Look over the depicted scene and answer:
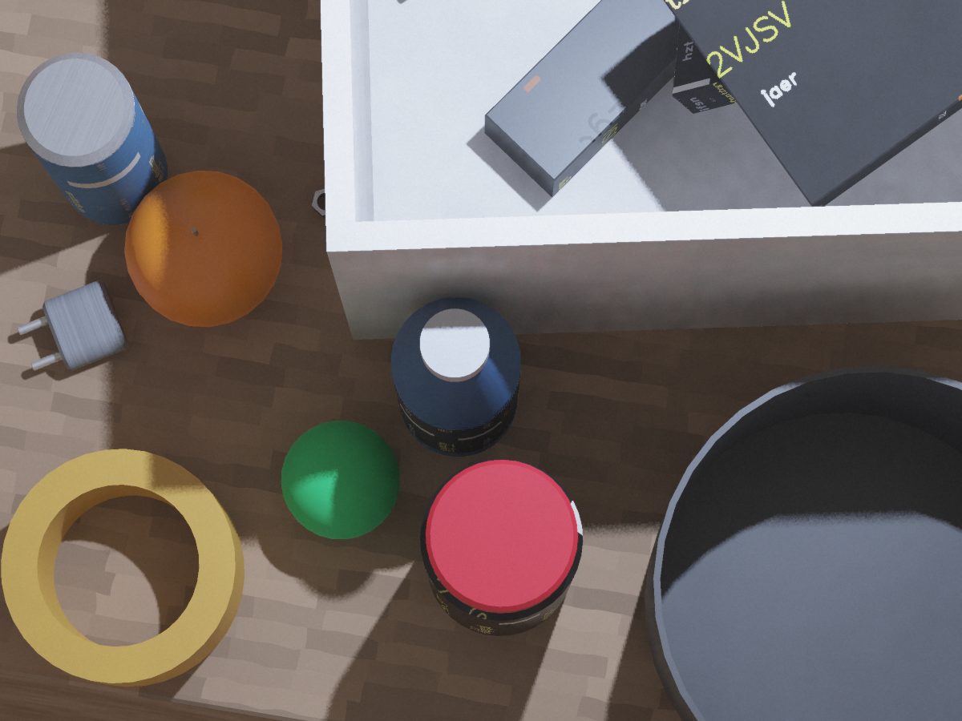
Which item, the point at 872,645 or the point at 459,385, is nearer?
the point at 459,385

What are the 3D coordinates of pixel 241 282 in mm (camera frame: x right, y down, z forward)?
(-113, -37, 1243)

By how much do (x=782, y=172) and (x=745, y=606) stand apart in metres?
0.22

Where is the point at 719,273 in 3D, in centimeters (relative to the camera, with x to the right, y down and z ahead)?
(10.5, -3.8, 115.6)

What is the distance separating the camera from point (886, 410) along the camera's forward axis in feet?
4.16

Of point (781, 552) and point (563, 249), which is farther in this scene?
point (781, 552)

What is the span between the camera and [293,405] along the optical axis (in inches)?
50.85

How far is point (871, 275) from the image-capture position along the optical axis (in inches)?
46.14

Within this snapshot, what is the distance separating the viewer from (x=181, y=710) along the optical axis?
6.684 feet

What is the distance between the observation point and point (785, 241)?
109.0 cm

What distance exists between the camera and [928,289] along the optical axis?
121.2 cm

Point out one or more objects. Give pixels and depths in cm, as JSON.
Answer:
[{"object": "jar", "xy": [501, 545], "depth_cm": 112.9}, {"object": "ball", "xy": [340, 480], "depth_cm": 122.9}]

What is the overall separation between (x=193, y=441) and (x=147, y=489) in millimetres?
58

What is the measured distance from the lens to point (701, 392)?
4.240 feet

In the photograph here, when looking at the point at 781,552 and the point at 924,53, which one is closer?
the point at 924,53

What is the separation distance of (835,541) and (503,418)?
0.18m

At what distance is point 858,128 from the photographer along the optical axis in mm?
1154

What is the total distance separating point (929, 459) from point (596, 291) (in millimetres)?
208
